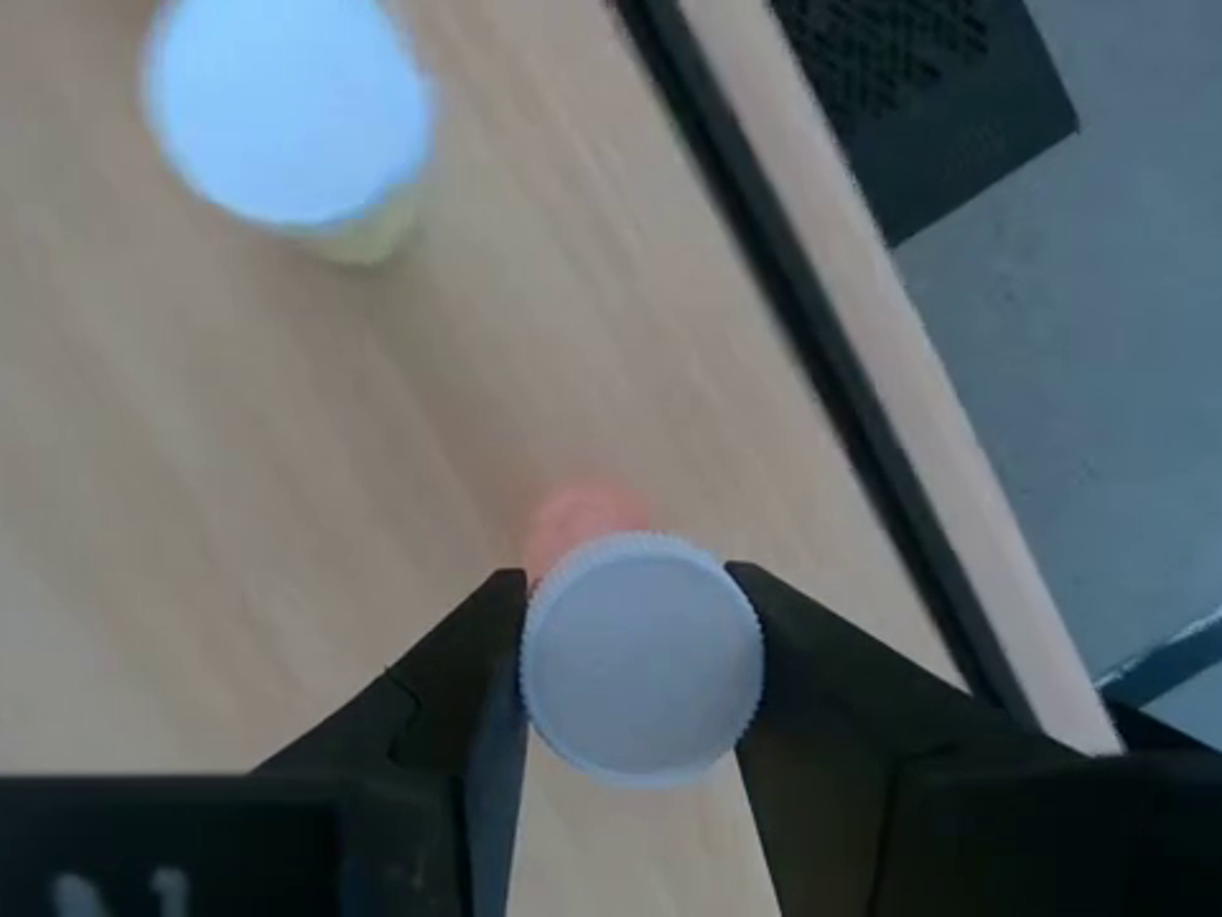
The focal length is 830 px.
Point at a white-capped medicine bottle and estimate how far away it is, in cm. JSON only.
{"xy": [640, 655], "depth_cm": 8.6}
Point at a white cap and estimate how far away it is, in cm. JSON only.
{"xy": [283, 108], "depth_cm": 8.3}
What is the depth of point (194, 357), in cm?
14.4
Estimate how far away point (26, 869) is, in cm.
3.6
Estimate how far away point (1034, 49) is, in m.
0.471
